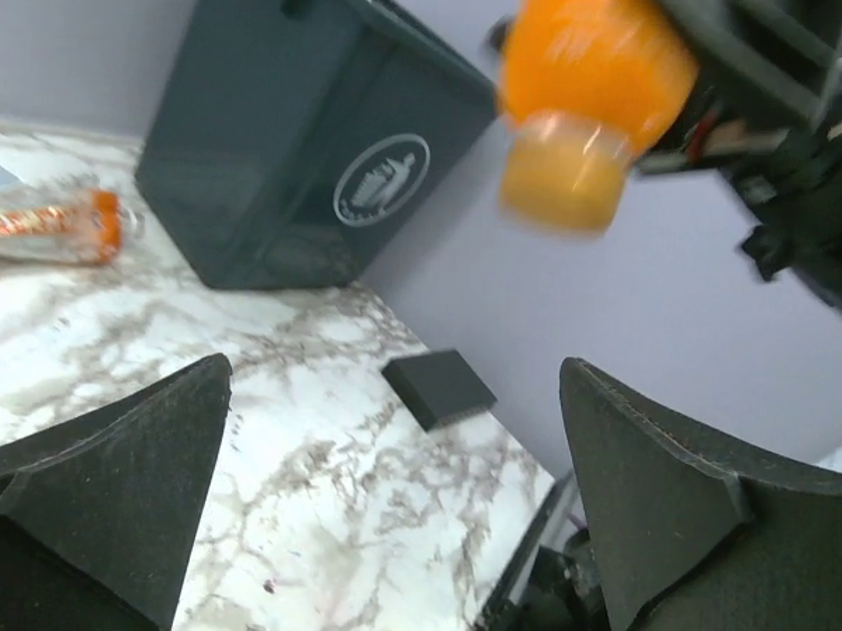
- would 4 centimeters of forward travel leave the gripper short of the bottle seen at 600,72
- yes
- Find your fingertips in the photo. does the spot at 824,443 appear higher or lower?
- lower
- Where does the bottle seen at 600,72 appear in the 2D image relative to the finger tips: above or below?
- above
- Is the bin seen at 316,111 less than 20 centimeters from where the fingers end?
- no
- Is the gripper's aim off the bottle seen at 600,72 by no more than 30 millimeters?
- no
